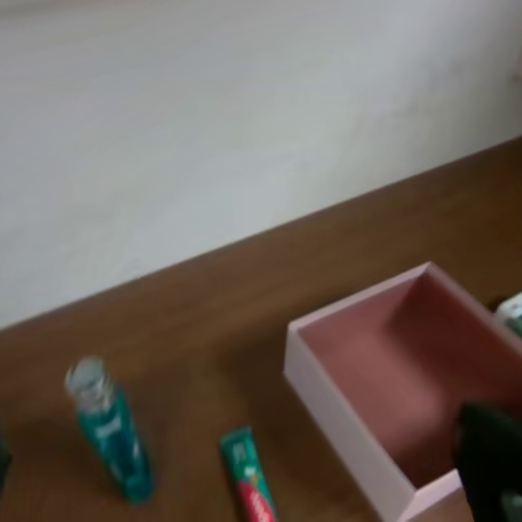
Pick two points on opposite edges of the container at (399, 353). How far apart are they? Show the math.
Physical size ≈ 21.7 cm
Edge pixels: (326, 438), (498, 322)
Size in pixels = √((498 − 326)² + (438 − 322)²) = 207 px
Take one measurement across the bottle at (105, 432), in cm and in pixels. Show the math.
Physical size ≈ 3.5 cm
Edge pixels: (89, 438), (133, 422)
Size in pixels = √((133 − 89)² + (438 − 422)²) = 47 px
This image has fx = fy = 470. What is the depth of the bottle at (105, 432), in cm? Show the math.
Distance = focal length × physical size ÷ size in pixels = 470 × 3.5 ÷ 47 = 35.0 cm
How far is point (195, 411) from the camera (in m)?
0.527
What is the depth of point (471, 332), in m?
0.517
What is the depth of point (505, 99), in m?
0.825
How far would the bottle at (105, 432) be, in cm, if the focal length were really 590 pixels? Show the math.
Distance = focal length × physical size ÷ size in pixels = 590 × 3.5 ÷ 47 = 43.9 cm
